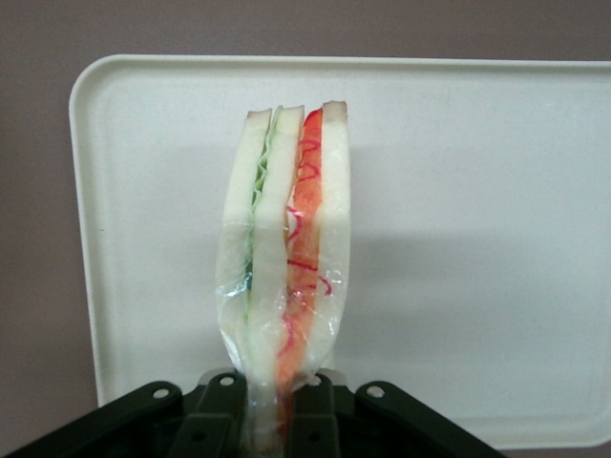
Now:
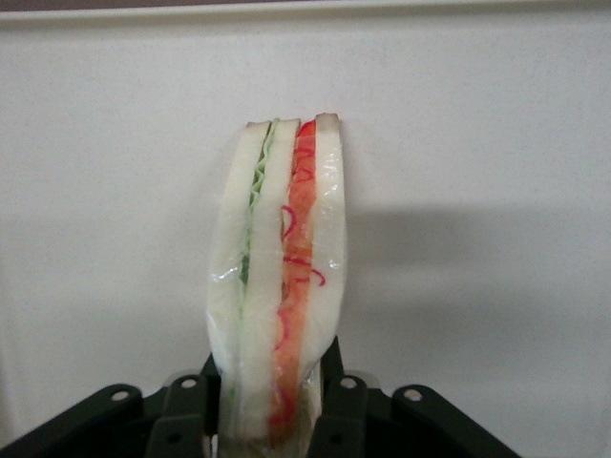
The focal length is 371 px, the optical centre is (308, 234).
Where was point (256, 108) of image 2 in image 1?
[349, 135]
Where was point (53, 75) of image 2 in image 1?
[187, 104]
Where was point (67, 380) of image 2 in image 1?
[169, 361]
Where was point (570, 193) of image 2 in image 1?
[580, 205]
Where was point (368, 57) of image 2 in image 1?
[436, 100]
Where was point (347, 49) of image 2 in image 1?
[421, 93]
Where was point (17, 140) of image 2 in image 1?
[149, 155]
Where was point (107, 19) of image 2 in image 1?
[236, 62]
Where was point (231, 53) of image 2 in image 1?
[332, 92]
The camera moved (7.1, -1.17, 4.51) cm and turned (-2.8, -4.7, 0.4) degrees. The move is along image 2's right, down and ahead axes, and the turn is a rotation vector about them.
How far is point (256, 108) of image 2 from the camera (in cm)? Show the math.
Same point in image 1: (349, 135)
Lens distortion: small
With the camera's turn undone = (349, 135) rotated by (2.8, 4.7, -0.4) degrees = (380, 114)
Shift in x = 380 − 256 = 124 px
Pixels from centre = 380 − 308 = 72 px
Depth = (focal length × move right − pixels from centre × move ahead) / shift = (371 × 7.1 − 72 × 4.51) / 124 = (2634.1 − 324.72) / 124 = 2309.38 / 124 = 18.6 cm
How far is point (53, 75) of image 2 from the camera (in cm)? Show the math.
Same point in image 1: (187, 104)
Lens distortion: small
With the camera's turn undone = (187, 104) rotated by (2.8, 4.7, -0.4) degrees = (217, 87)
Shift in x = 217 − 53 = 164 px
Pixels from centre = 217 − 308 = -91 px
Depth = (focal length × move right − pixels from centre × move ahead) / shift = (371 × 7.1 − (-91) × 4.51) / 164 = (2634.1 − (-410.41)) / 164 = 3044.51 / 164 = 18.6 cm
